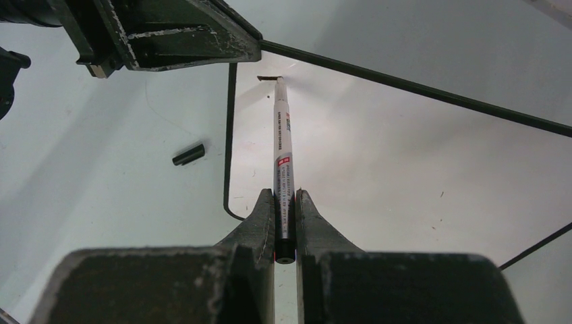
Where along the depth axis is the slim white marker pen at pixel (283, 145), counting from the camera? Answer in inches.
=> approx. 6.1 inches
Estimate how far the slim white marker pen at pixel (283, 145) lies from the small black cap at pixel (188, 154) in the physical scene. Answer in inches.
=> approx. 9.3 inches
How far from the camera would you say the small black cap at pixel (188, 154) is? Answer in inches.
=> approx. 14.1 inches
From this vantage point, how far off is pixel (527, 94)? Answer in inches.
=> approx. 14.6 inches
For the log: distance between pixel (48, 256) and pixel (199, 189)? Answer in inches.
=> approx. 8.0 inches
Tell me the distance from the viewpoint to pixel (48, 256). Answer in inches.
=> approx. 14.0 inches
